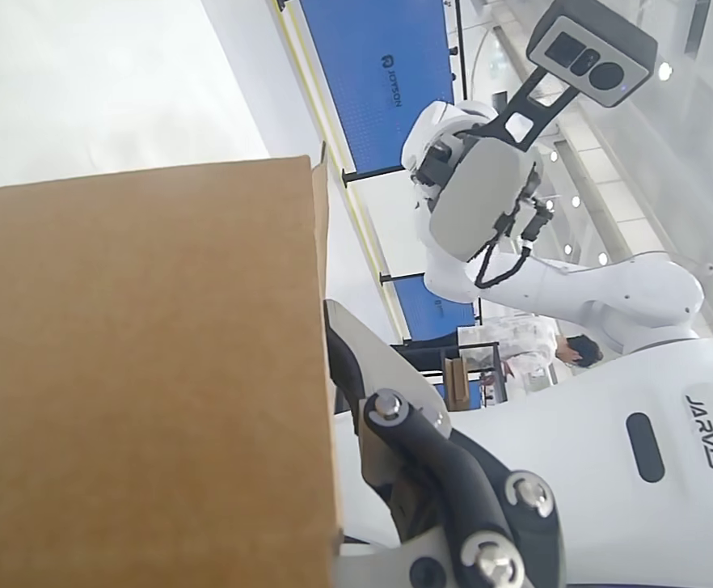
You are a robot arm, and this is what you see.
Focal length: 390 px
**Where along the depth axis is the point at (710, 28), counting from the camera? Use m. A rough figure will do.**
4.0

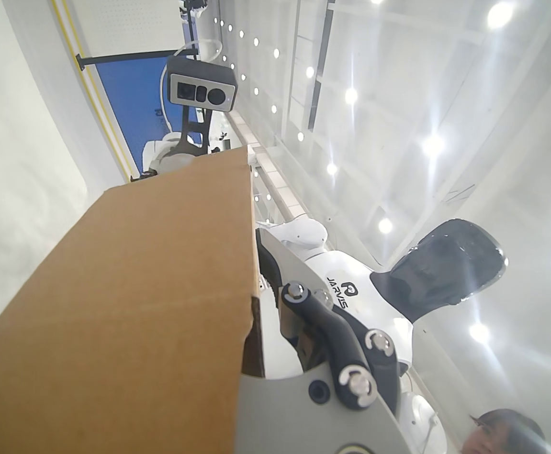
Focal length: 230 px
**Where along the depth axis is the point at (517, 148), counting from the camera? Use m. A rough figure will do.**
3.1

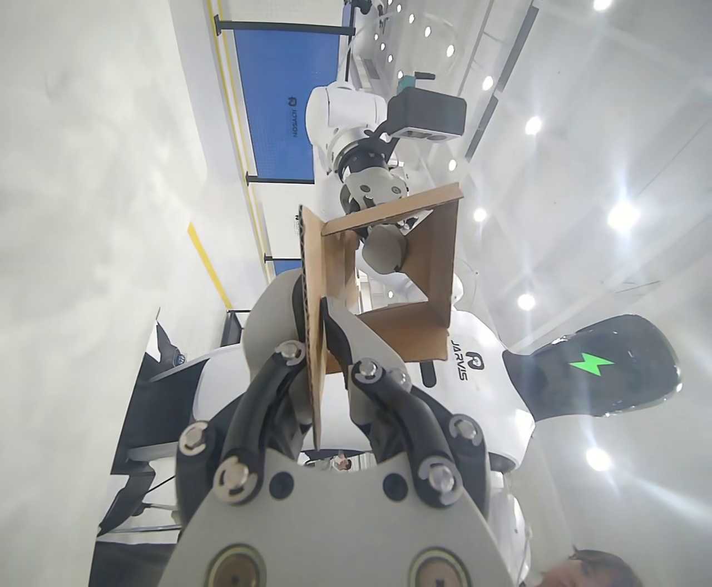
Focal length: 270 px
**Where along the depth axis is the point at (495, 404), counting from the camera? Use m. A rough figure will do.**
0.4

